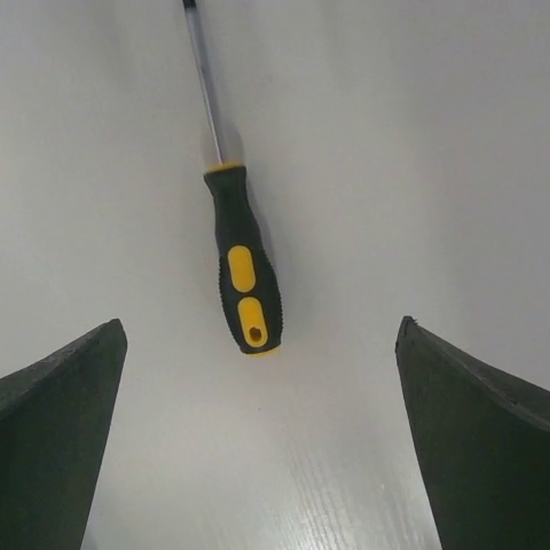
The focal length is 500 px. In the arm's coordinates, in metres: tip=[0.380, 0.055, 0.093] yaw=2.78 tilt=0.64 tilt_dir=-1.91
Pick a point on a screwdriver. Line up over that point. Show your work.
Screwdriver: pixel (249, 285)
Going straight down, the gripper lands at: (263, 279)
Offset right in the picture ≈ -0.006 m
Offset up in the picture ≈ -0.002 m
Picture right, in the arm's axes = (cos(yaw), sin(yaw)) = (cos(2.78), sin(2.78)) = (-0.935, 0.354)
Picture up, in the arm's axes = (-sin(yaw), cos(yaw)) = (-0.354, -0.935)
Move = offset right × picture right + offset up × picture up = -0.006 × (-0.935, 0.354) + (-0.002) × (-0.354, -0.935) = (0.006, 0.000) m
Target = tip + move = (0.380, 0.055) + (0.006, 0.000) = (0.386, 0.055) m
Distance to move = √(0.006² + 0.000²) = 0.006 m
Lined up already (within 0.02 m)? 0.006 < 0.02, so yes
